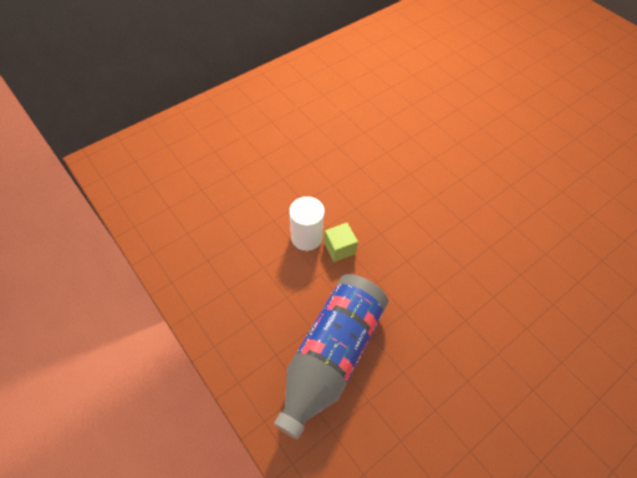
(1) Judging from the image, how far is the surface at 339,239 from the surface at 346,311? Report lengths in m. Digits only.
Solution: 0.119
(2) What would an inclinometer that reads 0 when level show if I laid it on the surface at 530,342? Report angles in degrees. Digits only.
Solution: 0
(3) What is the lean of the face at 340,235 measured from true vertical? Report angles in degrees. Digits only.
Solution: 90
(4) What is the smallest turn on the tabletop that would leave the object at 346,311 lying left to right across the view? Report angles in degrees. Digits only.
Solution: 61
